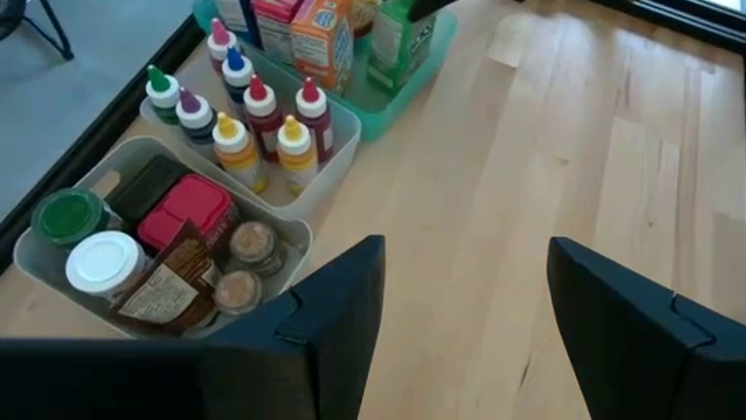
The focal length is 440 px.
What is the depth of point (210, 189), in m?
0.372
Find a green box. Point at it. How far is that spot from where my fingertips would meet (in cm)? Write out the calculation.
Where the fingertips would meet: pixel (465, 255), depth ≈ 11.0 cm
Green box: pixel (400, 37), depth ≈ 45.8 cm
Ahead = object depth − fingertip depth = 45.8 − 11.0 = 34.8 cm
Right of the fingertips ≈ -3.5 cm
Down from the fingertips ≈ -16.5 cm
Distance = √(ahead² + right² + down²) = √(34.8² + (-3.5)² + (-16.5)²) = 38.7 cm
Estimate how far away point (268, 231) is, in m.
0.387
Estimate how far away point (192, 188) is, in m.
0.369
